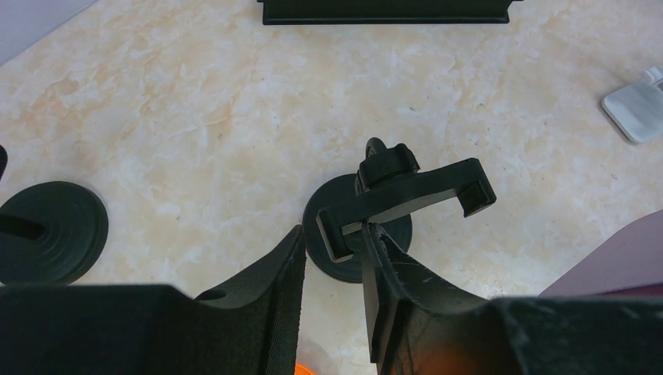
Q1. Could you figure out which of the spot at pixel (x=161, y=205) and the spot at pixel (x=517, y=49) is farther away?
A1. The spot at pixel (x=517, y=49)

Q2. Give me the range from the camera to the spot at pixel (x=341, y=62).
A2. 16.3 inches

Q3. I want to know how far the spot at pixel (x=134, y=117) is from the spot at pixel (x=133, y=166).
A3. 2.4 inches

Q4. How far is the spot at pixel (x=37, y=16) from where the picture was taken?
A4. 15.9 inches

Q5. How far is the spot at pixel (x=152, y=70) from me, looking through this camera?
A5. 16.0 inches

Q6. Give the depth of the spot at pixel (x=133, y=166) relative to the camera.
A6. 14.6 inches

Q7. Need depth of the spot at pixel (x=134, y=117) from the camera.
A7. 15.3 inches

